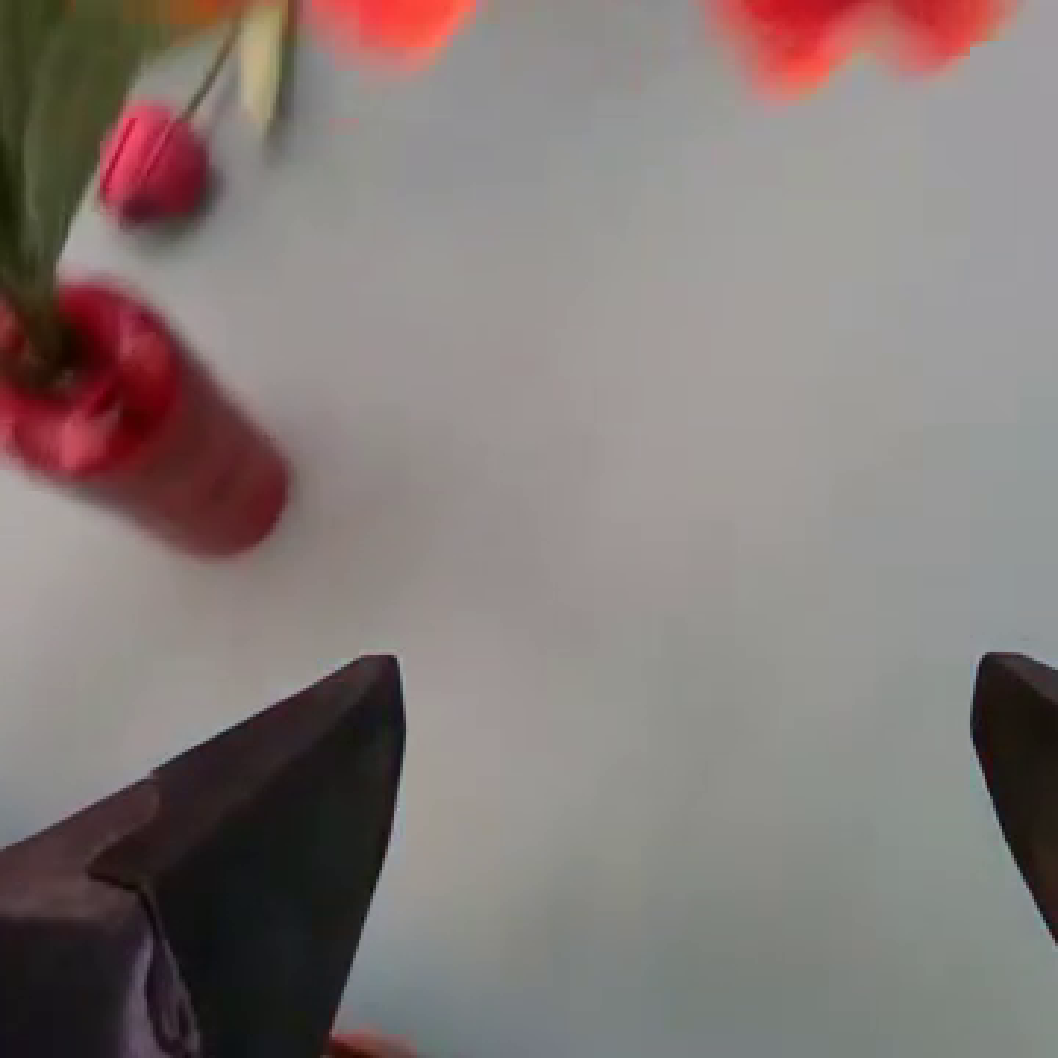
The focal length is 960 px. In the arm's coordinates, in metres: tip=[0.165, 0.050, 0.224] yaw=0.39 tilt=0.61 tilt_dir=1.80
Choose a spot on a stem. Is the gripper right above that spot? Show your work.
Stem: pixel (218, 63)
Spot straight below the gripper: (566, 756)
Offset right in the image: about -0.137 m
Offset up in the image: about 0.259 m
Image right, in the arm's axes = (cos(yaw), sin(yaw)) = (cos(0.39), sin(0.39)) = (0.925, 0.380)
Image up, in the arm's axes = (-sin(yaw), cos(yaw)) = (-0.380, 0.925)
Move = offset right * image right + offset up * image up = -0.137 * (0.925, 0.380) + 0.259 * (-0.380, 0.925) = (-0.225, 0.188) m
Target = tip + move = (0.165, 0.050) + (-0.225, 0.188) = (-0.060, 0.238) m
Length of the move = sqrt((-0.225)^2 + 0.188^2) = 0.293 m
Lined up (within 0.02 m)? 0.293 >= 0.02, so no
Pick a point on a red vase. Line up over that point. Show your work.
Red vase: pixel (139, 439)
Spot straight below the gripper: (566, 756)
Offset right in the image: about -0.107 m
Offset up in the image: about 0.068 m
Image right, in the arm's axes = (cos(yaw), sin(yaw)) = (cos(0.39), sin(0.39)) = (0.925, 0.380)
Image up, in the arm's axes = (-sin(yaw), cos(yaw)) = (-0.380, 0.925)
Move = offset right * image right + offset up * image up = -0.107 * (0.925, 0.380) + 0.068 * (-0.380, 0.925) = (-0.125, 0.022) m
Target = tip + move = (0.165, 0.050) + (-0.125, 0.022) = (0.040, 0.072) m
Length of the move = sqrt((-0.125)^2 + 0.022^2) = 0.127 m
Lined up already (within 0.02 m)? 0.127 >= 0.02, so no
